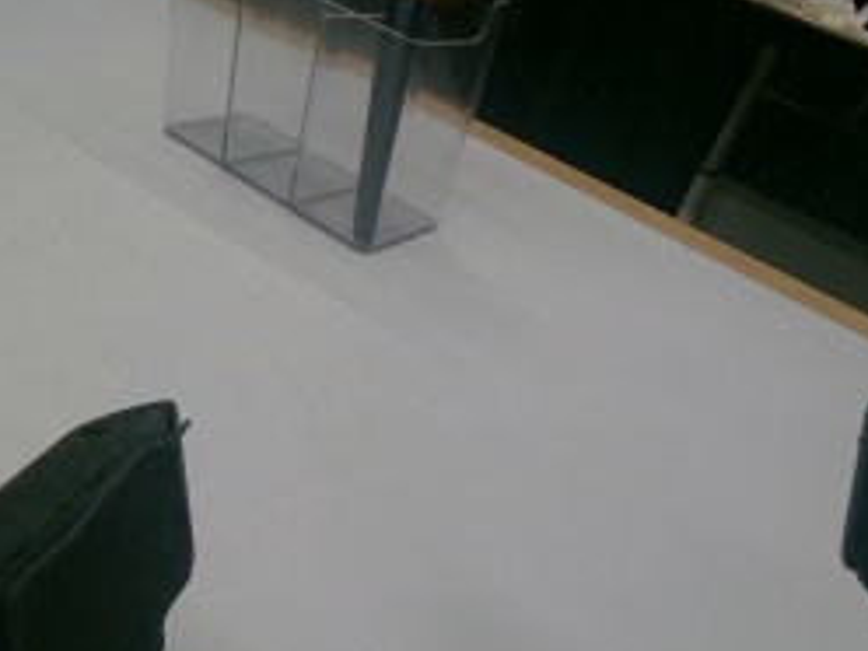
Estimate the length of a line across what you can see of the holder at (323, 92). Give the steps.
Physical size ≈ 13.5 cm
Edges: (173, 40), (467, 131)
Size in pixels = √((467 - 173)² + (131 - 40)²) = 308 px
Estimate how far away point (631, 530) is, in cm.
23.5
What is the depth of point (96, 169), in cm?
31.0
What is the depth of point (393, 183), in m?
0.300
